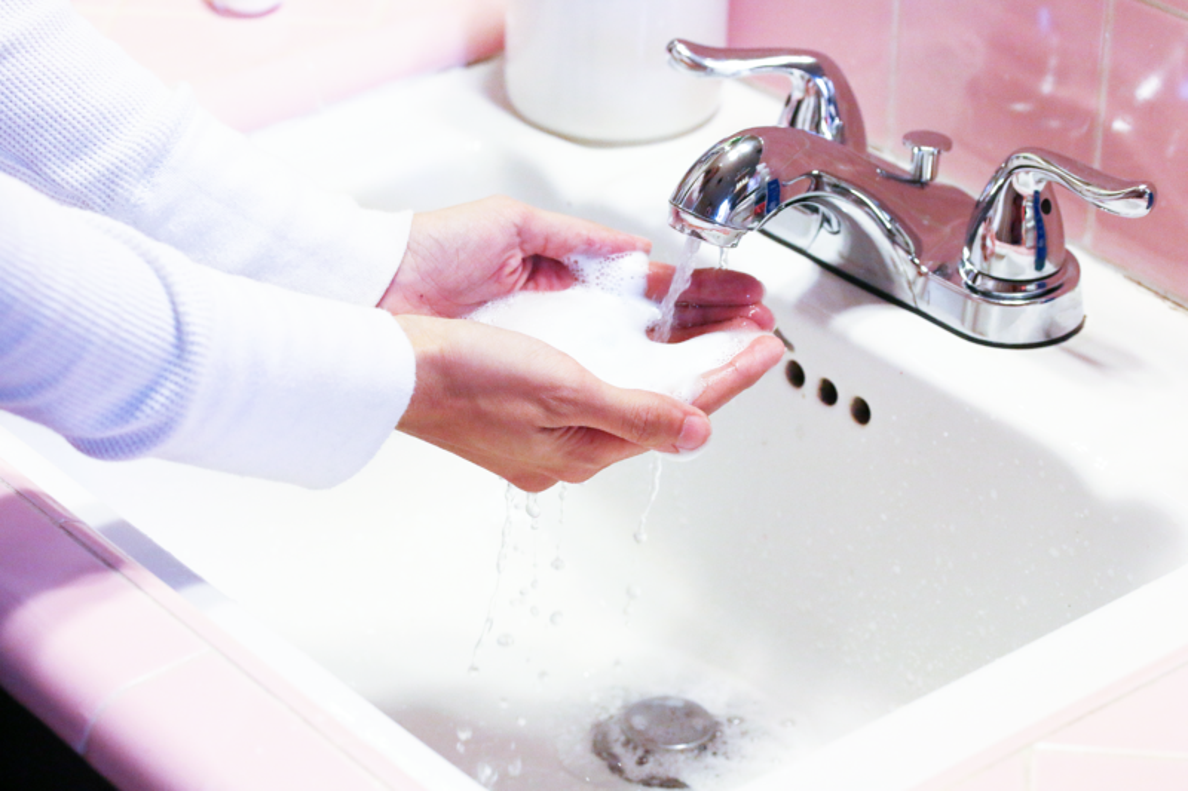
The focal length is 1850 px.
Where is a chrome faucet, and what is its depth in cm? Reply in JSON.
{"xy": [896, 209], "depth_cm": 75.6}
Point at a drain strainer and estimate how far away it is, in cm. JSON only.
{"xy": [655, 741], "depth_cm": 78.9}
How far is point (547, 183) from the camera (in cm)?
89.9
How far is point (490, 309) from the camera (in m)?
0.816
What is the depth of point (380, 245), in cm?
78.5
